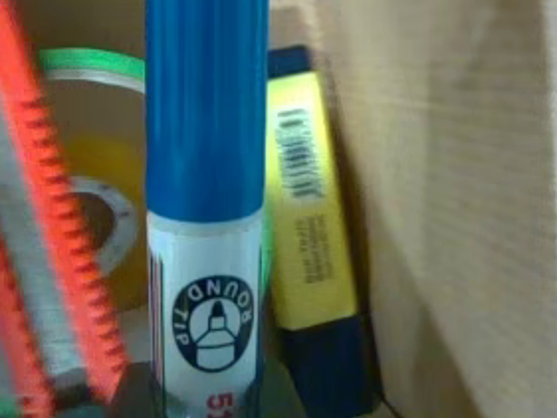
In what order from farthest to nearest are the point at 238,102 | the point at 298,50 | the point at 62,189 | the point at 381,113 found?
the point at 298,50, the point at 381,113, the point at 62,189, the point at 238,102

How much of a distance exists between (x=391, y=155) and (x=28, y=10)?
10.8cm

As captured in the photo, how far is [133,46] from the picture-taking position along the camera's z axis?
0.600 feet

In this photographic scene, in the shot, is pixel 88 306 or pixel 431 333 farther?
pixel 431 333

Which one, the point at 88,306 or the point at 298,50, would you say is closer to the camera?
the point at 88,306

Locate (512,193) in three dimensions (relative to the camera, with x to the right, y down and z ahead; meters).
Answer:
(0.043, -0.003, 0.125)

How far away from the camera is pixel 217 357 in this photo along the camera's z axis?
8.0 cm

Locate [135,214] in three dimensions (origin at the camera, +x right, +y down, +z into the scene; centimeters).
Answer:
(-4.1, 0.2, 18.1)

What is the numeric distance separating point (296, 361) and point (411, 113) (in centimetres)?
8.9

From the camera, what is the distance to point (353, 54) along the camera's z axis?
17.3 centimetres

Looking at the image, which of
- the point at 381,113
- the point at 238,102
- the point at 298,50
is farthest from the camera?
the point at 298,50

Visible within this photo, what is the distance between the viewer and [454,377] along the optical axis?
16.7 centimetres

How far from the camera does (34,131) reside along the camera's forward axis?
0.125 metres

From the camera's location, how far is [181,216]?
7.4 cm

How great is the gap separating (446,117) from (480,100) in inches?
0.52

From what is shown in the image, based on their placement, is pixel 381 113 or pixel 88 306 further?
pixel 381 113

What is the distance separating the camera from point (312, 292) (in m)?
0.197

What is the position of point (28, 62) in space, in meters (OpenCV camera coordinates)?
(-0.051, -0.030, 0.124)

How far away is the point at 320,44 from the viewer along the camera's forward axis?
19.4cm

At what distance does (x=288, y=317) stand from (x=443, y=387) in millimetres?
47

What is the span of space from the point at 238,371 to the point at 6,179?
73 mm

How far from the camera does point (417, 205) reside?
16.2 cm
